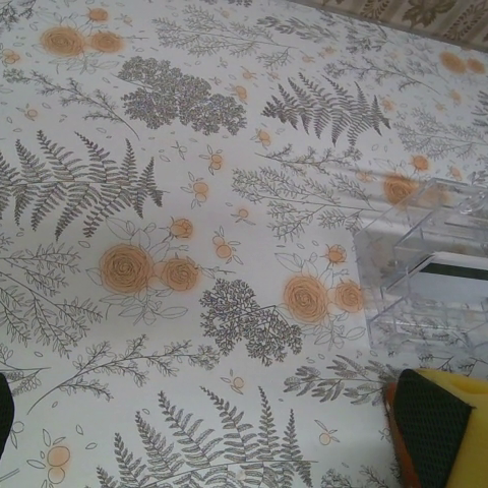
Need to know: does aligning with the credit card seen at (x=461, y=279) require a leftward move of the jaws? (Y/N)
N
Need depth of the credit card seen at (x=461, y=279) from the camera. (Unit: centimeters)
about 30 centimeters
